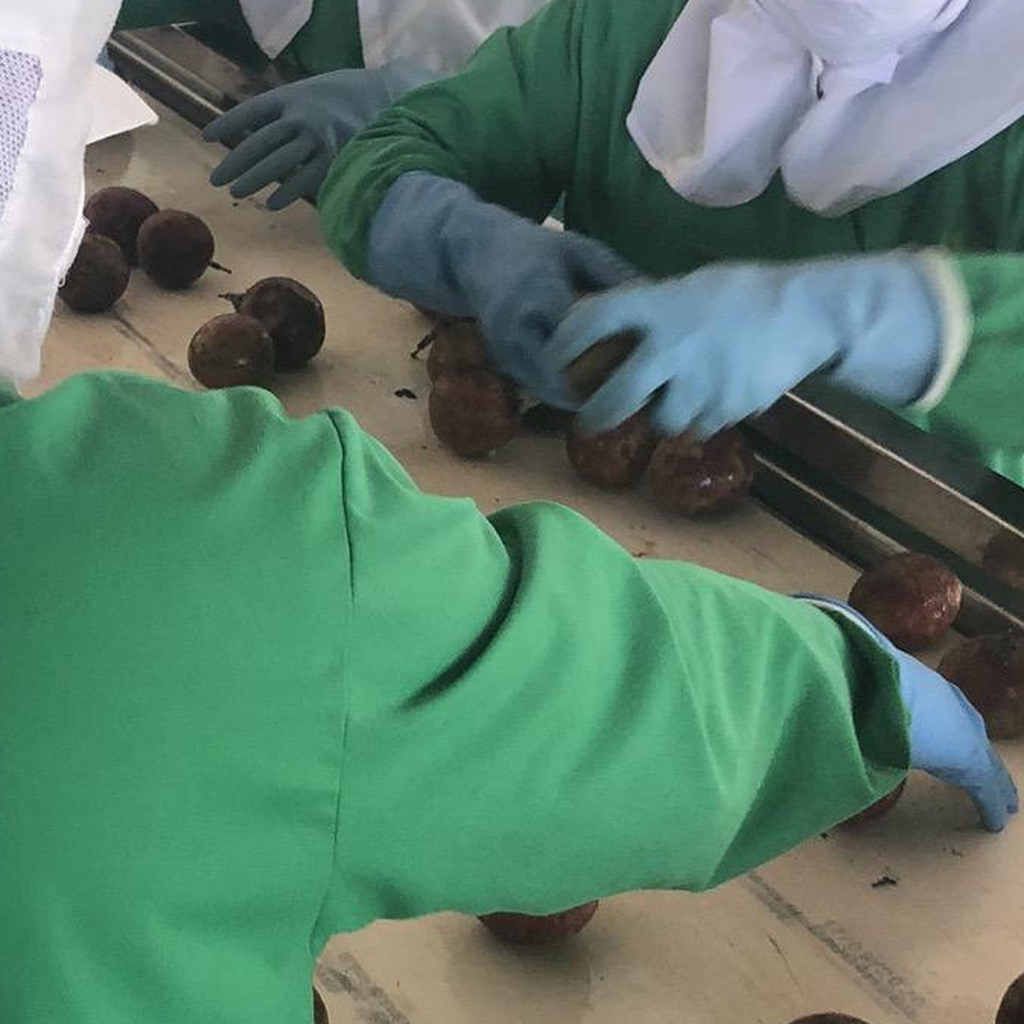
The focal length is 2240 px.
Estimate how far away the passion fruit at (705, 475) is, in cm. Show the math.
Edges: (643, 477), (754, 477)
Physical size ≈ 10.7 cm
Apparent size = 754 - 643 = 111 px
Distance from the camera = focal length * physical size / apparent size = 2240 * 10.7 / 111 = 215.9 cm
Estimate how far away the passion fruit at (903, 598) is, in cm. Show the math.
Edges: (863, 571), (945, 639)
Physical size ≈ 9.1 cm
Apparent size = sqrt((945 - 863)^2 + (639 - 571)^2) = 107 px
Distance from the camera = focal length * physical size / apparent size = 2240 * 9.1 / 107 = 190.5 cm
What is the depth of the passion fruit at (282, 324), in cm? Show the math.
Edges: (259, 279), (313, 362)
Physical size ≈ 11.0 cm
Apparent size = sqrt((313 - 259)^2 + (362 - 279)^2) = 99 px
Distance from the camera = focal length * physical size / apparent size = 2240 * 11.0 / 99 = 248.9 cm
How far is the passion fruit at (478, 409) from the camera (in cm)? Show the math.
Edges: (425, 414), (520, 414)
Physical size ≈ 9.6 cm
Apparent size = 520 - 425 = 95 px
Distance from the camera = focal length * physical size / apparent size = 2240 * 9.6 / 95 = 226.4 cm
